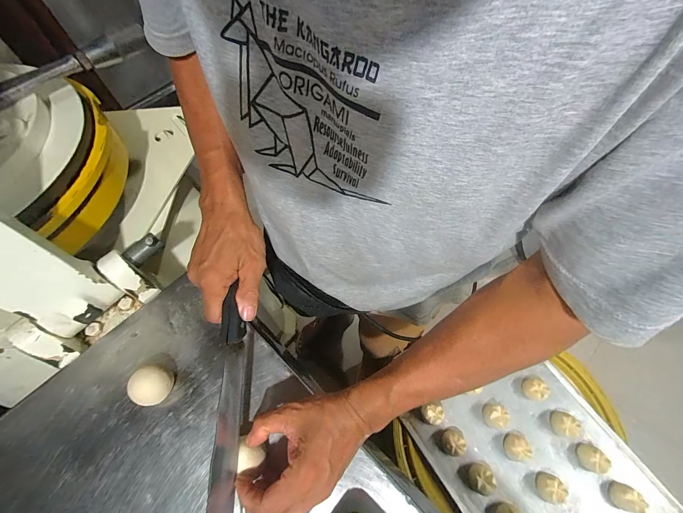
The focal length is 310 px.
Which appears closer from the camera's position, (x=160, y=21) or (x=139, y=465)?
(x=160, y=21)

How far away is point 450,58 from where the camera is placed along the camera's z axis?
135 mm

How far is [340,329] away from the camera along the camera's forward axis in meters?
1.220

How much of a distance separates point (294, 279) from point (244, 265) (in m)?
0.094

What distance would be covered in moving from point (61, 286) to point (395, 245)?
0.384 meters

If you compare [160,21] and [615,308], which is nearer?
[615,308]

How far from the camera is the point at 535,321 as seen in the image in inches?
9.60

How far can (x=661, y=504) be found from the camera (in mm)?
541

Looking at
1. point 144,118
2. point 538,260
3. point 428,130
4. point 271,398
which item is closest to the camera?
point 428,130

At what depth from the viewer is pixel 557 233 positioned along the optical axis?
0.204 meters

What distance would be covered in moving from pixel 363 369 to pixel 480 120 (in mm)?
1111

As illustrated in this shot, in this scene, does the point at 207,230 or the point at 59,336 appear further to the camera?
the point at 59,336

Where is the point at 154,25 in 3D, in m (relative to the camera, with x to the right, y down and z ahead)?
(-0.165, -0.204, 0.272)

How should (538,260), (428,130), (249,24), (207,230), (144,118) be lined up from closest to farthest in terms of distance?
(428,130) → (249,24) → (538,260) → (207,230) → (144,118)

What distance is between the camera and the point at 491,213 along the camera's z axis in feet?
0.639

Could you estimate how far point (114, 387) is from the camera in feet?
1.236

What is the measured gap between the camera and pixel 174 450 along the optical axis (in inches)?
13.53

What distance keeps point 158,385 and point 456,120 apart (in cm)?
39.8

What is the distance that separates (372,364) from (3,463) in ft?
3.118

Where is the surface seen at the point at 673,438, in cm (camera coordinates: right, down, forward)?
(128.4, 70.3, 119.2)

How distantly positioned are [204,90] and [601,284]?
15.02 inches

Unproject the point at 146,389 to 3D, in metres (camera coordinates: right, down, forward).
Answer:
(-0.222, 0.151, 0.351)

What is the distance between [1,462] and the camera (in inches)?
13.64
